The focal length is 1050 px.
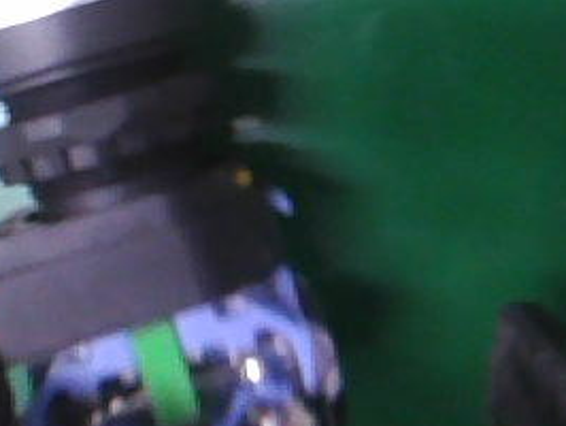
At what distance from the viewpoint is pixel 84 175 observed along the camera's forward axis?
4.24 inches

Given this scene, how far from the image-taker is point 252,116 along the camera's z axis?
0.14 m

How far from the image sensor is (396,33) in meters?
0.14

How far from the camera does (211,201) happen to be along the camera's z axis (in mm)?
107

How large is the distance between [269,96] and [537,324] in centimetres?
5.0

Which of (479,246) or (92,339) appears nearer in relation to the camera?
(92,339)

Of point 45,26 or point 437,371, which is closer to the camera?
point 45,26

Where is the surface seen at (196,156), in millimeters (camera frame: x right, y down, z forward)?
(-9, -6, 114)

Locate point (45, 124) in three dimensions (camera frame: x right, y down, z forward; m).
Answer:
(-0.024, -0.009, 0.106)

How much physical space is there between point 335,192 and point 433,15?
0.03 m

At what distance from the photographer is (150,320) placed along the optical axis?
106 mm

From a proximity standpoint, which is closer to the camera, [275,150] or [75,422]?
[75,422]

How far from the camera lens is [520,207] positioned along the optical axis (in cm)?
14.3

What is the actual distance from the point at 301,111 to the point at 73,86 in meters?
0.04

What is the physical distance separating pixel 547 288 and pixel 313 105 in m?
0.04

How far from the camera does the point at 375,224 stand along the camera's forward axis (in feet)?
0.47

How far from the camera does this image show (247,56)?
0.14 meters

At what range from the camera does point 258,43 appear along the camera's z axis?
14.0cm

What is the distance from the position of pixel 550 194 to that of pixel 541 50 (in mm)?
19

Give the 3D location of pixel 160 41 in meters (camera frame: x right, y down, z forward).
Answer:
(-0.013, -0.018, 0.110)

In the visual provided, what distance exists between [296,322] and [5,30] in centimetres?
4.4
